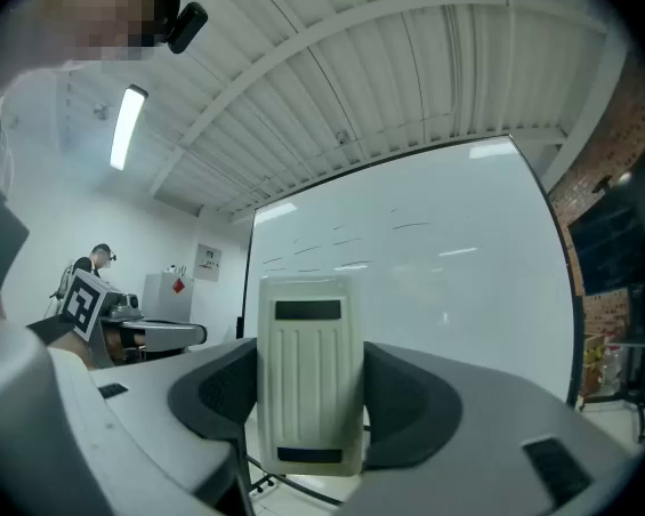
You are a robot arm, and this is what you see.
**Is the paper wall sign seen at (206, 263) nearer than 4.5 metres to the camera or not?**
Yes.

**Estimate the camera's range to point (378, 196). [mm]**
557

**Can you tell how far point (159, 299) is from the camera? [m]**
1.454

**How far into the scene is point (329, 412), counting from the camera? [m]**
0.069

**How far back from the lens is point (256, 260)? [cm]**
77.2

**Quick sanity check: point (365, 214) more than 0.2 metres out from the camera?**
Yes.

